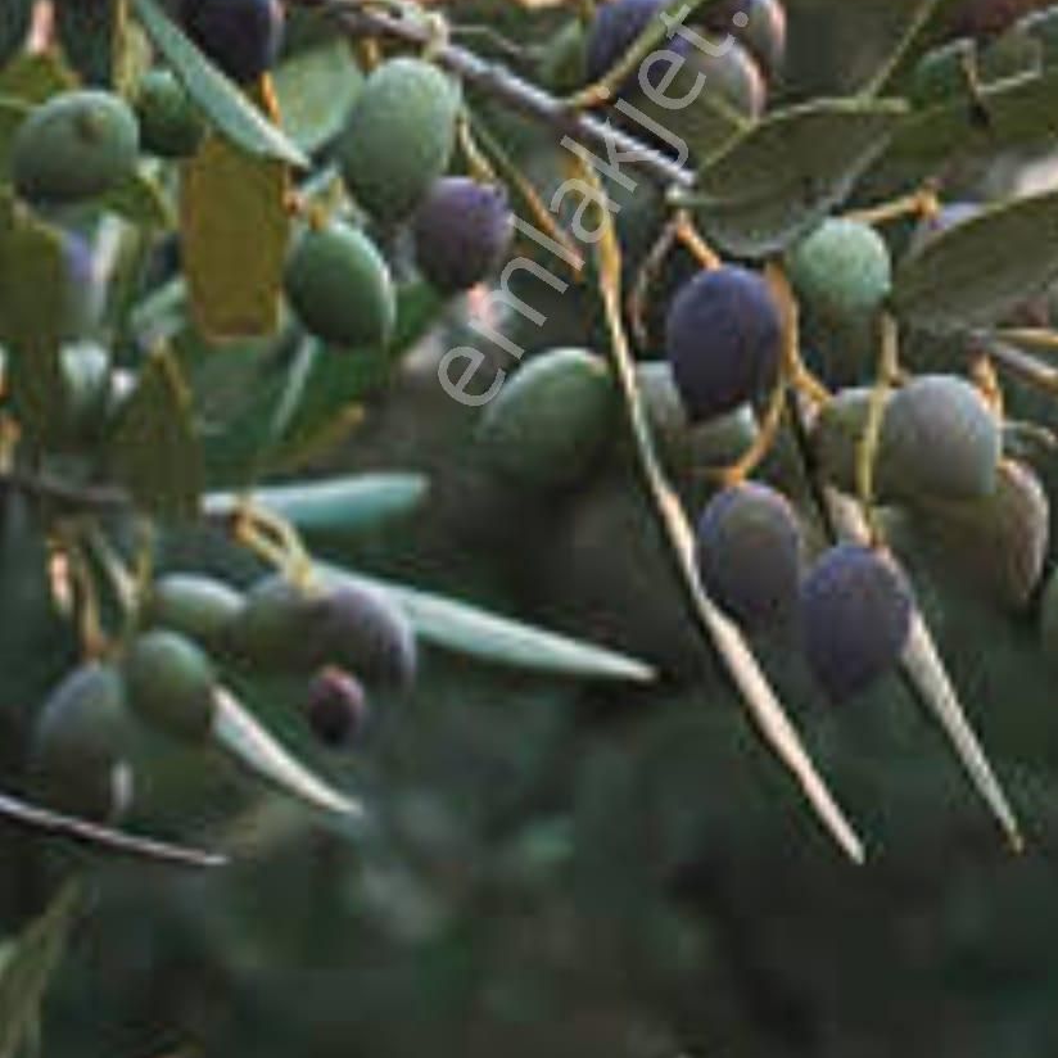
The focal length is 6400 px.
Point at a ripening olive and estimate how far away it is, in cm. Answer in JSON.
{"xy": [398, 136], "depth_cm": 70.1}
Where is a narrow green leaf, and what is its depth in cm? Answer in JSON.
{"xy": [705, 610], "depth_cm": 72.0}
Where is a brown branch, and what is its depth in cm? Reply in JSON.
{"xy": [402, 39], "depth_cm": 73.0}
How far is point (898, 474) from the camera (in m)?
0.69
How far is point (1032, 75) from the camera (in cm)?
69.8
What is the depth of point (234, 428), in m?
1.02
